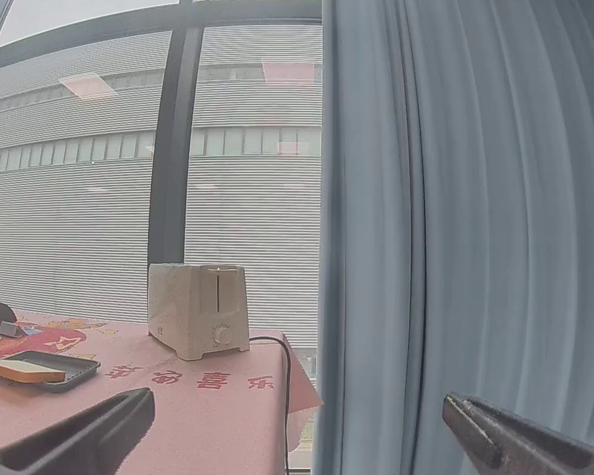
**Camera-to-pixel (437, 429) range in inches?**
The distance from the camera to pixel (437, 429) is 33.3 inches.

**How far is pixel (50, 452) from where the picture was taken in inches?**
As far as I can tell, pixel (50, 452) is 1.9 inches from the camera.

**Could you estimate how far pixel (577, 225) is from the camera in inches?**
In camera coordinates, pixel (577, 225) has a depth of 35.0 inches.

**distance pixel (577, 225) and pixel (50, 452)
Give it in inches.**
Measured in 3D, the distance from pixel (577, 225) to pixel (50, 452) is 53.9 inches.

